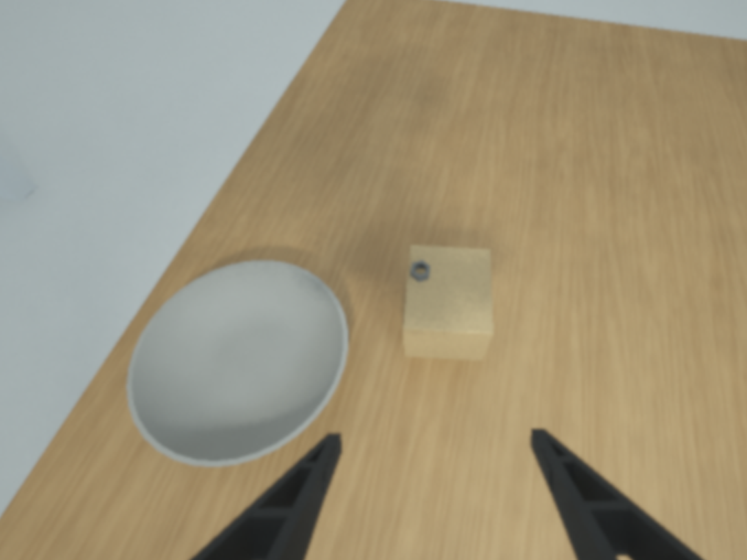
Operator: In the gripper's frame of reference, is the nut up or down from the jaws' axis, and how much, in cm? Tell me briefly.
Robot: Moving 4.0cm up aligns it.
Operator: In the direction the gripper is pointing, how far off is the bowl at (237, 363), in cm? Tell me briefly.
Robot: Around 15.5cm forward.
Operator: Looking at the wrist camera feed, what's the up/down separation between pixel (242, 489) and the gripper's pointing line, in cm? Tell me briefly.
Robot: You need 9.9cm down.
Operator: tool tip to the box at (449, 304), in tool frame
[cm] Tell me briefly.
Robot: 1.1cm to the right, 1.6cm up and 13.5cm forward, gripper frame.
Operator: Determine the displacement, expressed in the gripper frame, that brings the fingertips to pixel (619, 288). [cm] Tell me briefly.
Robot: It needs 15.9cm to the right, 1.4cm up and 20.8cm forward.
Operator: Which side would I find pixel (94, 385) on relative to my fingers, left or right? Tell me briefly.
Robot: Left.
